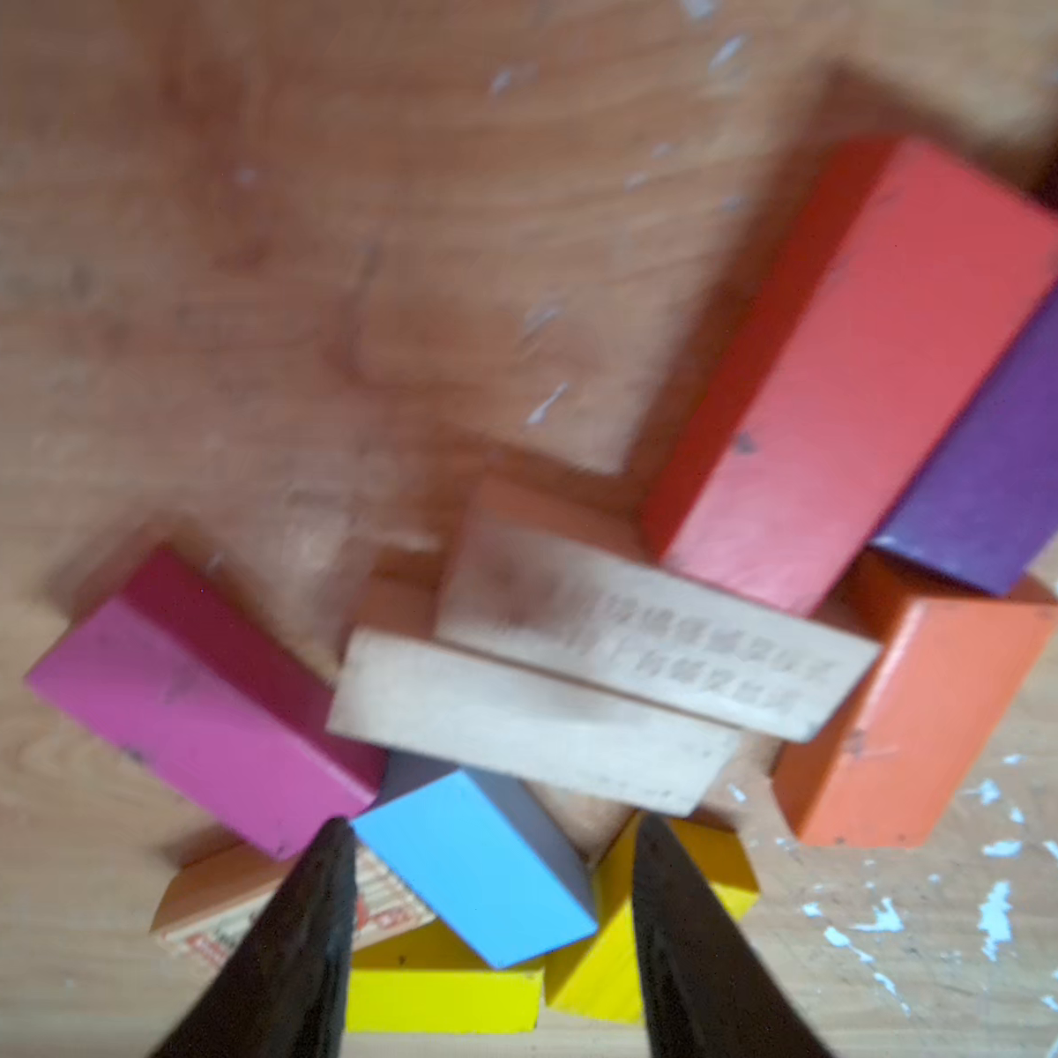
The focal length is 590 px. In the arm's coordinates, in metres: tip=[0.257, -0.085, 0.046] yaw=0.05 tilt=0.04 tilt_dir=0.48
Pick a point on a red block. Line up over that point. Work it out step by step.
Red block: pixel (920, 262)
Going straight down, the gripper lands at: (488, 740)
Offset right in the image ~ 0.057 m
Offset up in the image ~ 0.080 m
Image right, in the arm's axes = (cos(yaw), sin(yaw)) = (cos(0.05), sin(0.05)) = (0.999, 0.050)
Image up, in the arm's axes = (-sin(yaw), cos(yaw)) = (-0.050, 0.999)
Move = offset right * image right + offset up * image up = 0.057 * (0.999, 0.050) + 0.080 * (-0.050, 0.999) = (0.053, 0.083) m
Target = tip + move = (0.257, -0.085) + (0.053, 0.083) = (0.310, -0.002) m
Distance to move = sqrt(0.053**2 + 0.083**2) = 0.098 m
Lined up before moving (within 0.02 m)? 0.098 >= 0.02, so no
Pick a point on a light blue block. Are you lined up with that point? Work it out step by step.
Light blue block: pixel (461, 831)
Going straight down, the gripper lands at: (488, 740)
Offset right in the image ~ -0.006 m
Offset up in the image ~ -0.024 m
Image right, in the arm's axes = (cos(yaw), sin(yaw)) = (cos(0.05), sin(0.05)) = (0.999, 0.050)
Image up, in the arm's axes = (-sin(yaw), cos(yaw)) = (-0.050, 0.999)
Move = offset right * image right + offset up * image up = -0.006 * (0.999, 0.050) + (-0.024) * (-0.050, 0.999) = (-0.005, -0.024) m
Target = tip + move = (0.257, -0.085) + (-0.005, -0.024) = (0.252, -0.109) m
Distance to move = sqrt((-0.005)**2 + (-0.024)**2) = 0.025 m
Lined up (within 0.02 m)? 0.025 >= 0.02, so no
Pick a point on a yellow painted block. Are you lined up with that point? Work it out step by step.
Yellow painted block: pixel (591, 972)
Going straight down, the gripper lands at: (488, 740)
Offset right in the image ~ 0.024 m
Offset up in the image ~ -0.073 m
Image right, in the arm's axes = (cos(yaw), sin(yaw)) = (cos(0.05), sin(0.05)) = (0.999, 0.050)
Image up, in the arm's axes = (-sin(yaw), cos(yaw)) = (-0.050, 0.999)
Move = offset right * image right + offset up * image up = 0.024 * (0.999, 0.050) + (-0.073) * (-0.050, 0.999) = (0.028, -0.072) m
Target = tip + move = (0.257, -0.085) + (0.028, -0.072) = (0.285, -0.157) m
Distance to move = sqrt(0.028**2 + (-0.072)**2) = 0.077 m
Lined up (within 0.02 m)? 0.077 >= 0.02, so no
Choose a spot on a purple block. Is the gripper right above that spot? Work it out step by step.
Purple block: pixel (167, 674)
Going straight down, the gripper lands at: (488, 740)
Offset right in the image ~ -0.057 m
Offset up in the image ~ 0.018 m
Image right, in the arm's axes = (cos(yaw), sin(yaw)) = (cos(0.05), sin(0.05)) = (0.999, 0.050)
Image up, in the arm's axes = (-sin(yaw), cos(yaw)) = (-0.050, 0.999)
Move = offset right * image right + offset up * image up = -0.057 * (0.999, 0.050) + 0.018 * (-0.050, 0.999) = (-0.058, 0.015) m
Target = tip + move = (0.257, -0.085) + (-0.058, 0.015) = (0.199, -0.070) m
Distance to move = sqrt((-0.058)**2 + 0.015**2) = 0.060 m
Lined up (within 0.02 m)? 0.060 >= 0.02, so no
